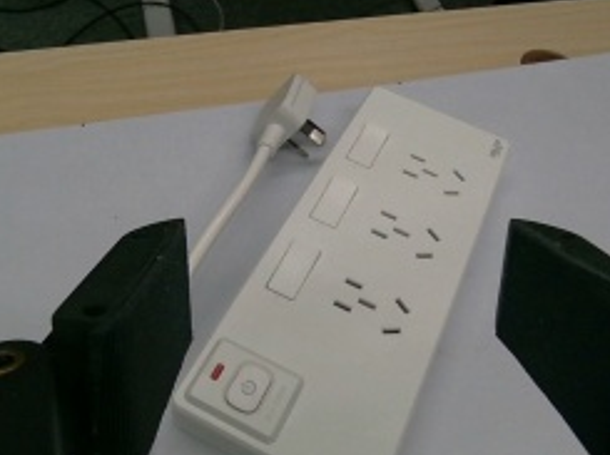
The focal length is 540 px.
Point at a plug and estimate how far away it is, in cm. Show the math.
Pixel: (285, 125)
Edge pixels: (290, 78), (290, 142)
Apparent size = 142 − 78 = 64 px
Real size ≈ 3.6 cm
Depth = focal length × real size / apparent size = 540 × 3.6 / 64 = 30.4 cm
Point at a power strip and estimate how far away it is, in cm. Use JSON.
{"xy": [295, 394], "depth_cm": 21.1}
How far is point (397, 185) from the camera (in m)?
0.28
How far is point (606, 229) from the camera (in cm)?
31.0
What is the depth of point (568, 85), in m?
0.38
